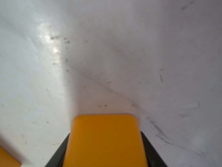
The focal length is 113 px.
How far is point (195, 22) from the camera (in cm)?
4.6
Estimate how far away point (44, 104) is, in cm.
7.3
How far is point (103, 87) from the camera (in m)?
0.065
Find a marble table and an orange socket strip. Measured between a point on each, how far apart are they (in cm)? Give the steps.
Marble table: pixel (174, 62), depth ~ 5.6 cm
Orange socket strip: pixel (104, 138), depth ~ 7.0 cm
Gap in the image plane ~ 5.5 cm
Depth gap = 7.0 - 5.6 = 1.4 cm
Distance = sqrt(gap in the image plane**2 + depth gap**2) = sqrt(5.5**2 + 1.4**2) = 5.7 cm
